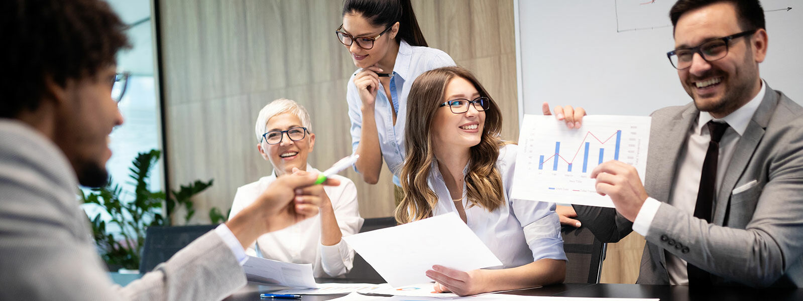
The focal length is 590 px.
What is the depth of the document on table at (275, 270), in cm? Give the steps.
Edges: (242, 267), (314, 278)
Real size ~ 24.1 cm
Size in pixels = sqrt((314 - 242)**2 + (278 - 267)**2) = 73 px
Depth = focal length * real size / size in pixels = 590 * 24.1 / 73 = 194.8 cm
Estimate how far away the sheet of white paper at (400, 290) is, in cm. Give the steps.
Edges: (356, 292), (457, 295)
Real size ~ 29.8 cm
Size in pixels = sqrt((457 - 356)**2 + (295 - 292)**2) = 101 px
Depth = focal length * real size / size in pixels = 590 * 29.8 / 101 = 174.1 cm
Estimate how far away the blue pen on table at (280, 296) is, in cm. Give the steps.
Edges: (260, 295), (301, 297)
Real size ~ 12.8 cm
Size in pixels = sqrt((301 - 260)**2 + (297 - 295)**2) = 41 px
Depth = focal length * real size / size in pixels = 590 * 12.8 / 41 = 184.2 cm
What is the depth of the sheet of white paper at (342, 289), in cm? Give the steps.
Edges: (279, 291), (392, 287)
Real size ~ 36.6 cm
Size in pixels = sqrt((392 - 279)**2 + (291 - 287)**2) = 113 px
Depth = focal length * real size / size in pixels = 590 * 36.6 / 113 = 191.1 cm
